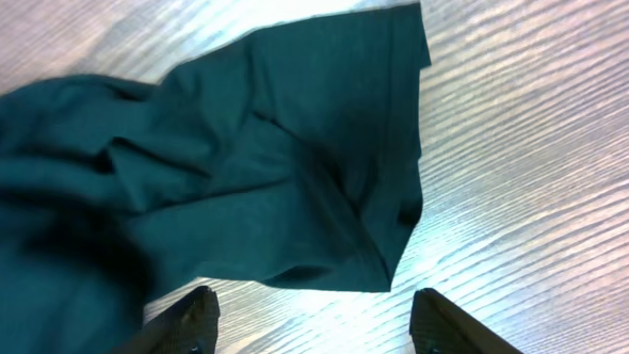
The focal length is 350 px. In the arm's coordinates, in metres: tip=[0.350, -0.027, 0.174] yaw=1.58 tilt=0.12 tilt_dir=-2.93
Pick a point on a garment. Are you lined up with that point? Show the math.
Garment: at (229, 173)
Where the gripper would land: (321, 152)
Offset right in the image ≈ -0.073 m
Offset up in the image ≈ -0.018 m
Image right, in the arm's axes = (cos(yaw), sin(yaw)) = (cos(1.58), sin(1.58)) = (-0.009, 1.000)
Image up, in the arm's axes = (-sin(yaw), cos(yaw)) = (-1.000, -0.009)
Move = offset right × image right + offset up × image up = -0.073 × (-0.009, 1.000) + (-0.018) × (-1.000, -0.009) = (0.019, -0.073) m
Target = tip + move = (0.350, -0.027) + (0.019, -0.073) = (0.369, -0.100) m
Distance to move = √(0.019² + (-0.073)²) = 0.075 m
Lined up (within 0.02 m)? 0.075 ≥ 0.02, so no
